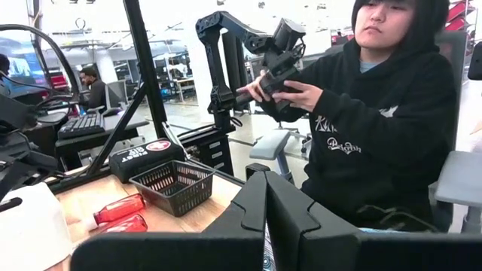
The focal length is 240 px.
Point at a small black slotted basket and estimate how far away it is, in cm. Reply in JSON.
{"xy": [173, 196], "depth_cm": 43.0}
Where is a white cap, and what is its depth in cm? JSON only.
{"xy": [89, 222], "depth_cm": 47.1}
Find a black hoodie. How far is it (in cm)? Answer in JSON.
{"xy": [382, 116], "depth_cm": 50.8}
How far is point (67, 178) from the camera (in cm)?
67.1
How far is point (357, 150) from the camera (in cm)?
57.2
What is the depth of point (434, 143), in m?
0.495
